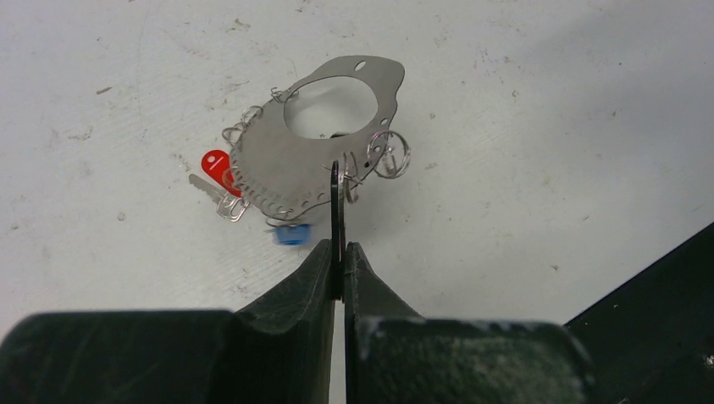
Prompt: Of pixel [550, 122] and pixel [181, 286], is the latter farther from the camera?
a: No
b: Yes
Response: a

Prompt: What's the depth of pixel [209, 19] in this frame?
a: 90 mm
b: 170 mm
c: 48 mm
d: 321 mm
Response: d

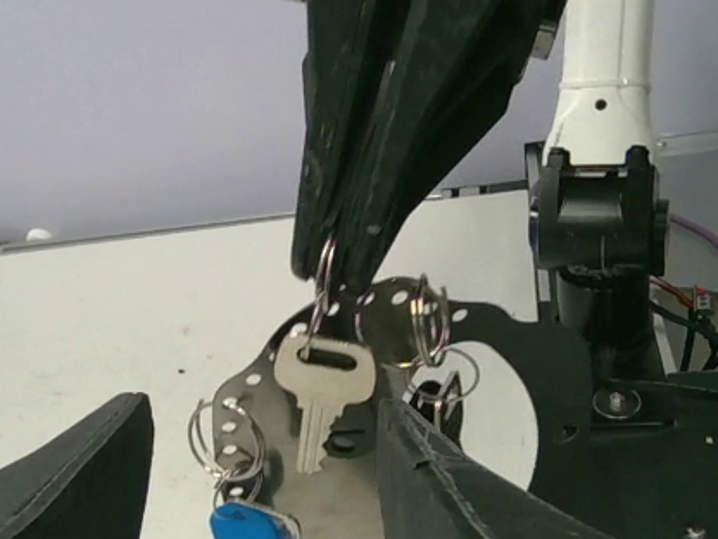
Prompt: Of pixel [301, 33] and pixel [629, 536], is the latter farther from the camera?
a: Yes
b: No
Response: b

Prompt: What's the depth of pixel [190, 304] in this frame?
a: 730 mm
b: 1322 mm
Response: a

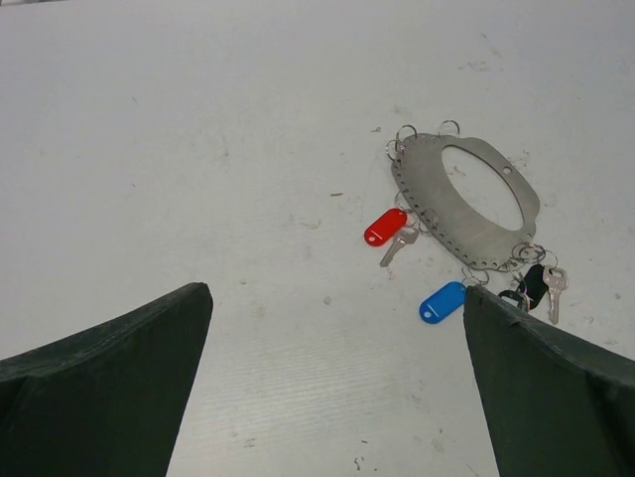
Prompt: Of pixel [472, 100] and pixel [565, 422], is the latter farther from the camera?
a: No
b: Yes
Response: a

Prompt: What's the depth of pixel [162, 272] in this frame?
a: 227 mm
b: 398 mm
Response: b

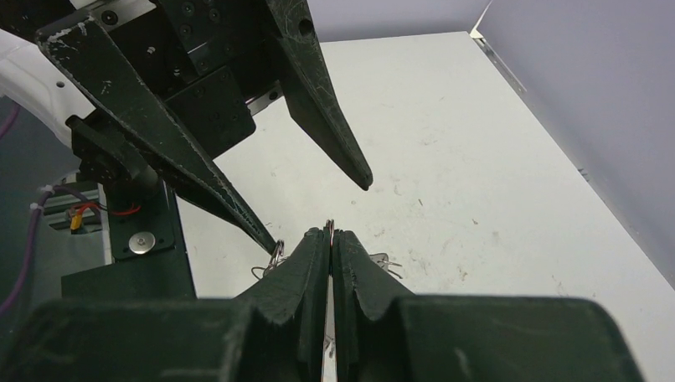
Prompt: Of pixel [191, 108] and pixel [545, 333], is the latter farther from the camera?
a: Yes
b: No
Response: b

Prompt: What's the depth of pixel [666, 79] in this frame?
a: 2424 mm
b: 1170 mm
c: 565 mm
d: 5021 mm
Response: c

